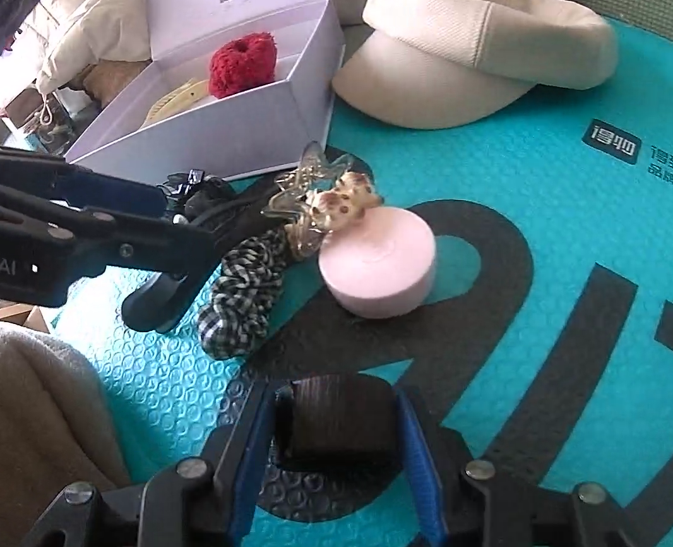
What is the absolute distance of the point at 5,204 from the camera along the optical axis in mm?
80

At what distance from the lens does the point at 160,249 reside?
12.0cm

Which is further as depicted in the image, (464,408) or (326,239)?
(326,239)

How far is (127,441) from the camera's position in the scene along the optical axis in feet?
0.507

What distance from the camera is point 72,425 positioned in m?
0.136

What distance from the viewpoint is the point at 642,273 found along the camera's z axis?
0.139 meters

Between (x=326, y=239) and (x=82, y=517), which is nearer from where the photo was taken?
(x=82, y=517)

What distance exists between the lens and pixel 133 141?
224 millimetres

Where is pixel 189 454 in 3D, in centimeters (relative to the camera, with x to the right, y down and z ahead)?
(-6.4, 7.7, 14.5)

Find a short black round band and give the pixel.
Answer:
(339, 417)

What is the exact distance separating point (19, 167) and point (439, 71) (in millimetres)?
236

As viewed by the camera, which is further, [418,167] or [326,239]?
[418,167]

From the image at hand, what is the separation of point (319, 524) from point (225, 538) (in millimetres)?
71

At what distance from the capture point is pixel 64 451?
12.1 centimetres

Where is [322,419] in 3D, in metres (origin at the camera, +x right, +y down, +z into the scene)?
(-0.004, 0.040, 0.101)

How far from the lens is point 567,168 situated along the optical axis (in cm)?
18.7

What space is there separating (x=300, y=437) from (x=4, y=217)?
0.100m

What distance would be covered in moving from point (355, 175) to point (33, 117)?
588mm
